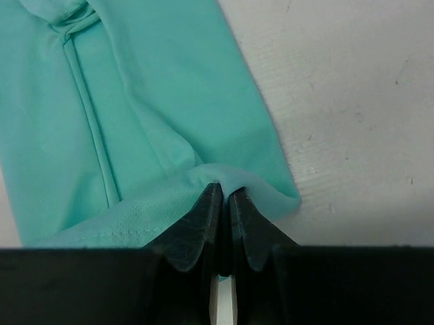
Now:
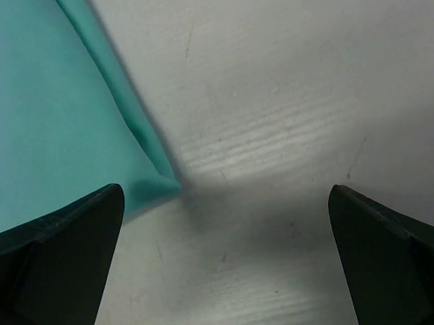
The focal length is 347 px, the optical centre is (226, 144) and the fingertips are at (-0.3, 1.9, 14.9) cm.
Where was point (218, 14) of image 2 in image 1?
out of view
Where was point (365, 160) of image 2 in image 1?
[407, 73]
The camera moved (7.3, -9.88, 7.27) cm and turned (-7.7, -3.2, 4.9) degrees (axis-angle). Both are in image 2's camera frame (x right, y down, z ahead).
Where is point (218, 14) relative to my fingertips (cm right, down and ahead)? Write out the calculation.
In image 1: out of view, so can't triangulate
Depth by eye: about 17.3 cm
Right of the camera = (x - centre x) * depth / focal length = (218 - 226) * 17.3 / 347 = -0.4 cm
Down from the camera = (y - centre y) * depth / focal length = (14 - 144) * 17.3 / 347 = -6.5 cm
Offset = (right, down, depth) - fingertips = (-0.4, -6.5, 17.3) - (-0.3, 1.9, 14.9) = (-0.1, -8.4, 2.4) cm
Would the fingertips close on that exact spot? no
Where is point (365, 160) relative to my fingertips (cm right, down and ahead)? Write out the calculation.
In image 1: (407, 73)
Lens distortion: small
Without the rotation = (407, 73) rotated by (7.7, 3.2, -4.9) degrees = (431, 2)
Disparity in y = 2 - 160 = -158 px
Pixels from centre = 2 - 144 = -142 px
Depth = (focal length * move down - pixels from centre * move ahead) / disparity = (347 * (-9.88) - (-142) * 7.27) / (-158) = (-3428.36 - (-1032.34)) / (-158) = -2396.02 / (-158) = 15.2 cm
Right of the camera = (x - centre x) * depth / focal length = (365 - 226) * 15.2 / 347 = 6.1 cm
Down from the camera = (y - centre y) * depth / focal length = (160 - 144) * 15.2 / 347 = 0.7 cm
Offset = (right, down, depth) - fingertips = (6.1, 0.7, 15.2) - (-0.3, 1.9, 14.9) = (6.4, -1.2, 0.3) cm
Would the fingertips close on that exact spot? no
